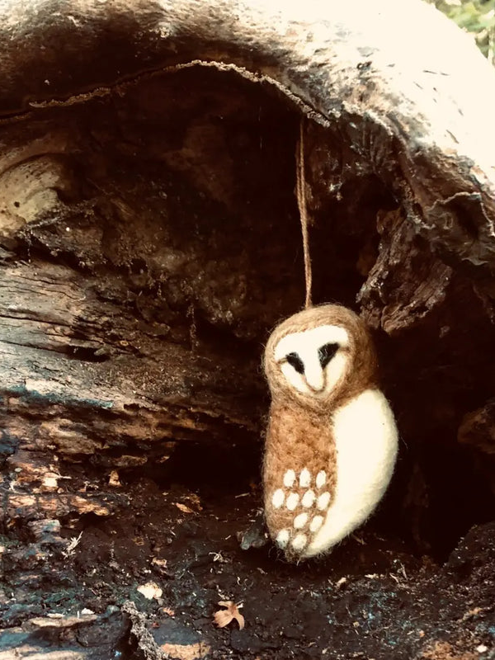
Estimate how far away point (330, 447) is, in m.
0.336
